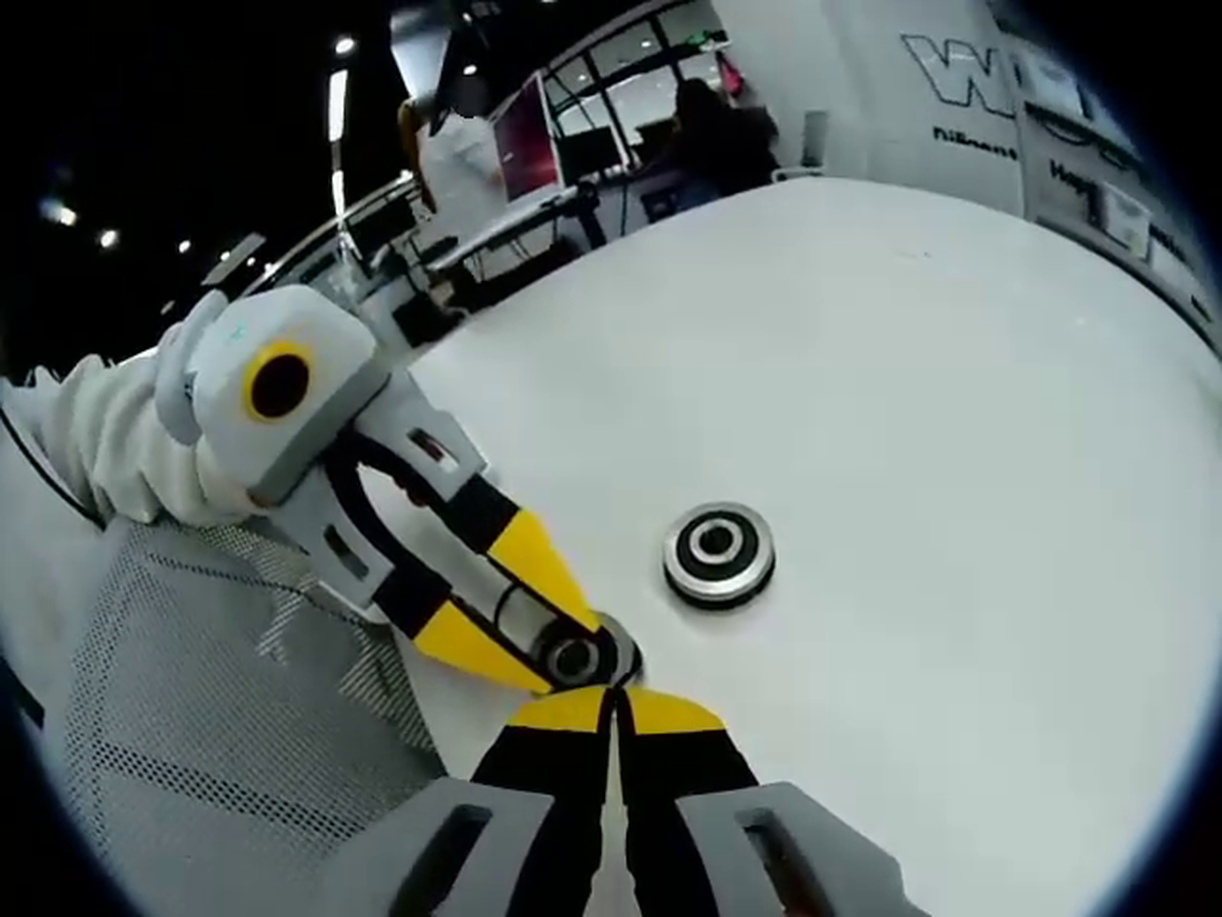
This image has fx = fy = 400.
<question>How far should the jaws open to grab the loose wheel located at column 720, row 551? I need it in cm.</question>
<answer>That'd be about 4.2 cm.</answer>
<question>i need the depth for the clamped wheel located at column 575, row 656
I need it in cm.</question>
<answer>The camera is 13.5 cm from the clamped wheel located at column 575, row 656.</answer>
